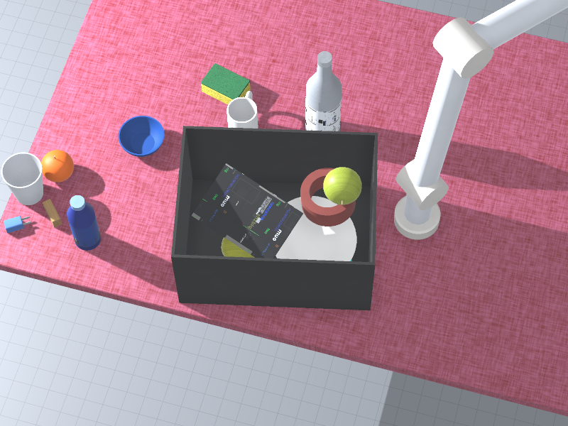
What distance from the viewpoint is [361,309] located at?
305.1 centimetres

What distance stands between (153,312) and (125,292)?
31.15 inches

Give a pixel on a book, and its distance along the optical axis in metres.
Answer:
[247, 214], 2.979 metres

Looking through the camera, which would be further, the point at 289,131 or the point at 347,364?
the point at 347,364

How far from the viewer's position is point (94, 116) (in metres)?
3.281

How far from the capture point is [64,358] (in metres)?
3.807

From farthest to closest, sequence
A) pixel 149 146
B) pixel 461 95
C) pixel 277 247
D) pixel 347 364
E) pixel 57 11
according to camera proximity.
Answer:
pixel 57 11
pixel 347 364
pixel 149 146
pixel 277 247
pixel 461 95

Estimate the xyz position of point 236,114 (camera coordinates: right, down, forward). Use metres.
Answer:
(-0.105, -0.218, 3.247)

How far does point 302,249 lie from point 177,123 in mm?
453

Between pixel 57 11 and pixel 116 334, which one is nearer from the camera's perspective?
pixel 116 334

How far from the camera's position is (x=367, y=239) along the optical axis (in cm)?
312.8

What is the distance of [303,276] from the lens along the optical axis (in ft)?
9.589

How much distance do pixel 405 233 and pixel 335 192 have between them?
24.9 centimetres

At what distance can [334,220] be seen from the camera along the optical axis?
9.882 feet

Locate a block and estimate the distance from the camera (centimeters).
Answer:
(52,213), 313.7 centimeters

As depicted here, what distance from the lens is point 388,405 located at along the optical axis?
3.739 meters

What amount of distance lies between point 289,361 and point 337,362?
12.5cm

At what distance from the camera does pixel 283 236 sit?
2970 millimetres

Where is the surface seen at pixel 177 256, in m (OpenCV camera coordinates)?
(-0.210, 0.086, 2.873)
